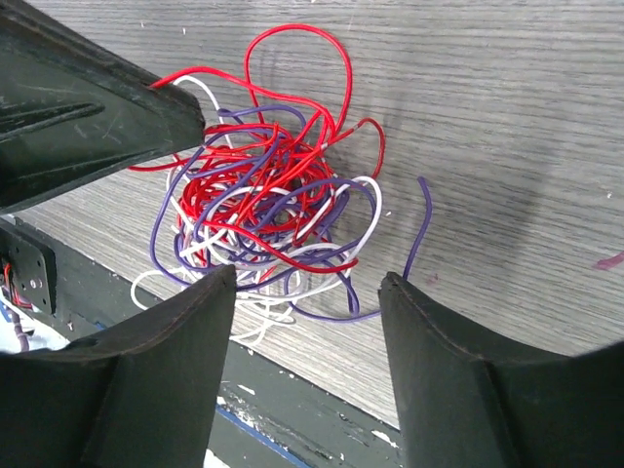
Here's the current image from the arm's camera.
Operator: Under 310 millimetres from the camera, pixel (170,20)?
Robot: yep
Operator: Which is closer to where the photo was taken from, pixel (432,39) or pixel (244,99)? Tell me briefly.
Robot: Pixel (432,39) sits closer.
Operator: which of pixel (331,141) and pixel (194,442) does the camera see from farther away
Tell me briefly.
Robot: Pixel (331,141) sits farther back.
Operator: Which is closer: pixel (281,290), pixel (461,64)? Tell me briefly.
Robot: Should be pixel (461,64).
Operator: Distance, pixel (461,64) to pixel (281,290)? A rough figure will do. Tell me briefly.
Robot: About 135 millimetres, straight-line.
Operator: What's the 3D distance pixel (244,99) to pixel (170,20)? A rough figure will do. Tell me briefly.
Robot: Approximately 65 millimetres.
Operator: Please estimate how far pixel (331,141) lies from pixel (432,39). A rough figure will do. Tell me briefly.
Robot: My estimate is 52 millimetres.
